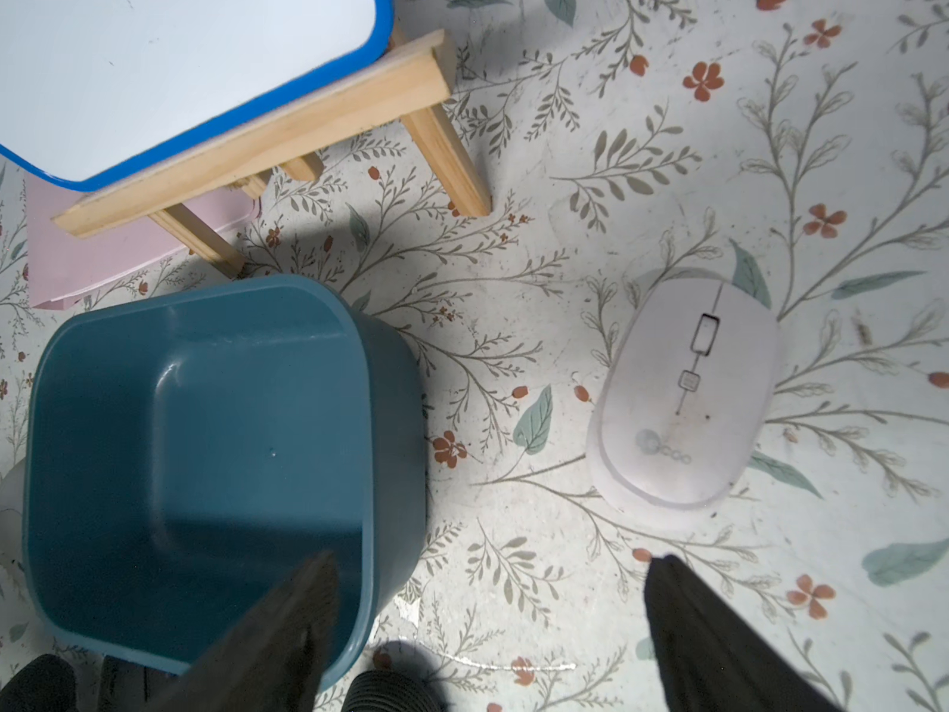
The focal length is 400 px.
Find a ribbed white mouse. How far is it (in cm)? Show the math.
Pixel: (688, 387)
Edges: (640, 520), (729, 282)
Size in the image = √((729 − 640)² + (520 − 282)²) = 254 px
True size ≈ 9.8 cm
Distance from the camera = focal length × true size / size in the image = 400 × 9.8 / 254 = 15.4 cm
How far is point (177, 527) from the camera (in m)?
0.273
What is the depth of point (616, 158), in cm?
19.8
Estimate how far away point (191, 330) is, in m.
0.240
